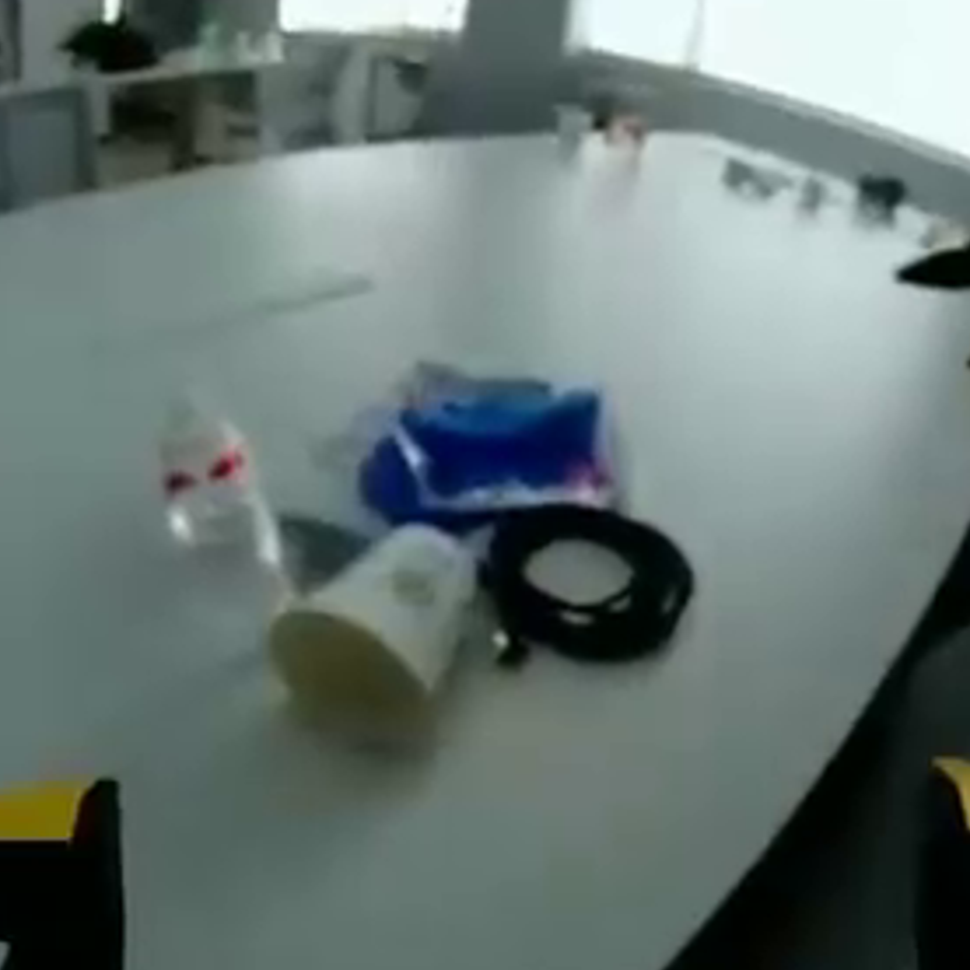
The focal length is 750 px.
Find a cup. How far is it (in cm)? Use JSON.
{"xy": [376, 632], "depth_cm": 27.1}
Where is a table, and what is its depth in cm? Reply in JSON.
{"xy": [12, 411], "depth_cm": 47.6}
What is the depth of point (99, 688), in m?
0.300
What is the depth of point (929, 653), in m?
0.358
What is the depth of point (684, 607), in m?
0.378
